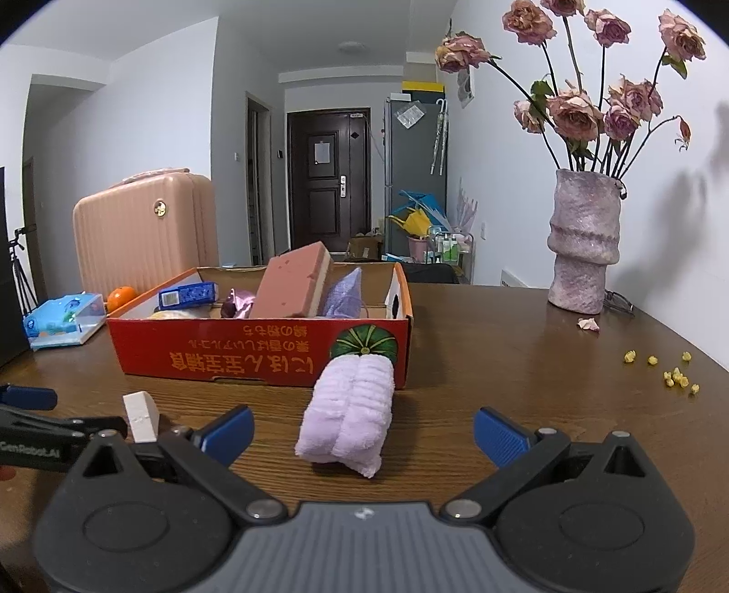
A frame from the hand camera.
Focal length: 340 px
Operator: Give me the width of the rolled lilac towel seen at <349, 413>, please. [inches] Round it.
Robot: 2 inches
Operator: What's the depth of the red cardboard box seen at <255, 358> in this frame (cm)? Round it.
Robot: 30 centimeters
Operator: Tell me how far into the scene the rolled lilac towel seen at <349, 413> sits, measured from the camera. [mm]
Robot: 207 millimeters
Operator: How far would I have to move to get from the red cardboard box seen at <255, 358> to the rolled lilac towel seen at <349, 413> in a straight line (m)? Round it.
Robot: 0.13 meters
